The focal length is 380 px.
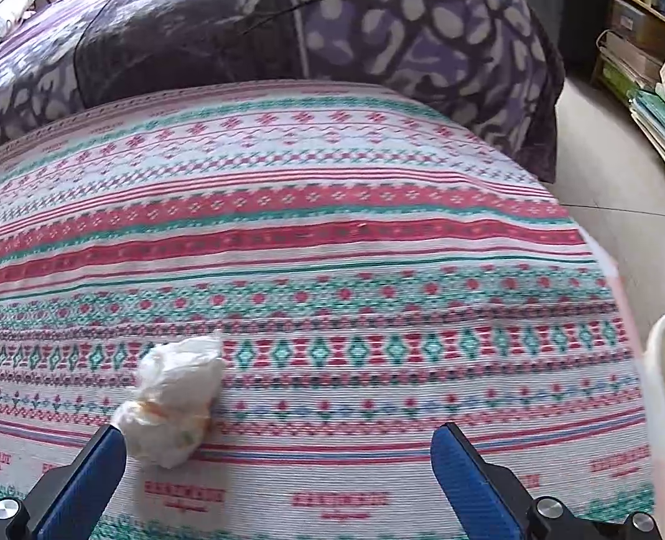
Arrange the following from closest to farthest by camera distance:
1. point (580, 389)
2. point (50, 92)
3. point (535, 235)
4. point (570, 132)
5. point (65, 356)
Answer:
point (580, 389) < point (65, 356) < point (535, 235) < point (50, 92) < point (570, 132)

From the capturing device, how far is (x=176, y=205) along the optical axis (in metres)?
0.23

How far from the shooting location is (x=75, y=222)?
0.23 m

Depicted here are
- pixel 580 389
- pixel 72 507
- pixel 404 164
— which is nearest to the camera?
pixel 72 507

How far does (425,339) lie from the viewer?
178 millimetres

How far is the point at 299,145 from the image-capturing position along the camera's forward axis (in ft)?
0.85

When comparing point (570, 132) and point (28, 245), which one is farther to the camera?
point (570, 132)

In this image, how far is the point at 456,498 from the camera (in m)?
0.09

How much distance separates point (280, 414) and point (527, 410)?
0.12 metres

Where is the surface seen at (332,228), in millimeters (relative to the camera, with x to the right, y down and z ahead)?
(0, -23, 214)

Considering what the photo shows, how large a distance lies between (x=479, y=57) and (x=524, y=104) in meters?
0.07

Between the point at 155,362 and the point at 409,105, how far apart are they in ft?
0.93

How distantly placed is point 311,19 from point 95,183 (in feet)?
0.86

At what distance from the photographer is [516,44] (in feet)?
1.07

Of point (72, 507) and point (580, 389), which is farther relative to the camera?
point (580, 389)

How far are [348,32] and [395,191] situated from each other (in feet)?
0.75

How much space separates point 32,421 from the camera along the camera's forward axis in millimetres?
157

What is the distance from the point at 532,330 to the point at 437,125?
19.5 centimetres

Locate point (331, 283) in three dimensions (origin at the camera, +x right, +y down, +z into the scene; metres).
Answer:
(0.000, 0.007, 0.197)

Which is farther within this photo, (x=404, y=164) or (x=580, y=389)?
(x=404, y=164)

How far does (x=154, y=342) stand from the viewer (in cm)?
18.3

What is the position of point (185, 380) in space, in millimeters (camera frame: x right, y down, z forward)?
(-56, 41, 134)

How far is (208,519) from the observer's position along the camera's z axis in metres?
0.13
